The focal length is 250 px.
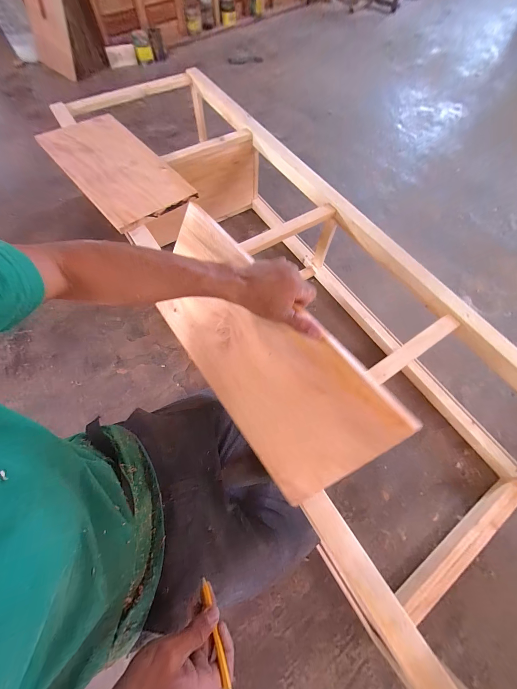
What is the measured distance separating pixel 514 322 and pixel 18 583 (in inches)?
55.44

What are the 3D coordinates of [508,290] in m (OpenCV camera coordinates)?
(0.992, -0.215, 1.003)

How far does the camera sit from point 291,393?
398mm

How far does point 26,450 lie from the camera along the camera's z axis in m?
0.271

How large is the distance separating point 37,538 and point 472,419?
0.997 meters

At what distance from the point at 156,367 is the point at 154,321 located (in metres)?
0.184

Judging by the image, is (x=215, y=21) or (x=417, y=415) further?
(x=215, y=21)

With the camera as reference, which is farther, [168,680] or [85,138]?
[85,138]

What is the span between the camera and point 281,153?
0.808m

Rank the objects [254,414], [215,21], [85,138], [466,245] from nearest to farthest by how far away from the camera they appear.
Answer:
[254,414]
[85,138]
[466,245]
[215,21]

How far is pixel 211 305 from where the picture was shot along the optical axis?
478mm

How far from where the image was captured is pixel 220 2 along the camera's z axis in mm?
1559

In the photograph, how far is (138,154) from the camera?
0.767m

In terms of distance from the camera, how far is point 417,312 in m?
0.977

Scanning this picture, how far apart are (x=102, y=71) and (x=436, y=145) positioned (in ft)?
6.761

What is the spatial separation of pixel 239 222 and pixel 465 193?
1.048m

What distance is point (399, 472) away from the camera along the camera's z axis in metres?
0.727

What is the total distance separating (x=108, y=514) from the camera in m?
0.341

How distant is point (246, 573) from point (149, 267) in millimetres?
516

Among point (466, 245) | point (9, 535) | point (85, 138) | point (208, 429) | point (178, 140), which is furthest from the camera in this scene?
point (178, 140)

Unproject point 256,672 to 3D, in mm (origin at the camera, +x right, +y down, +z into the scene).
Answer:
(-4, 707, 545)

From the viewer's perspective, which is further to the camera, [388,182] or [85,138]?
[388,182]

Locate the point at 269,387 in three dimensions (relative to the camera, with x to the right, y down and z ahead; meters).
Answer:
(0.018, 0.072, 0.421)
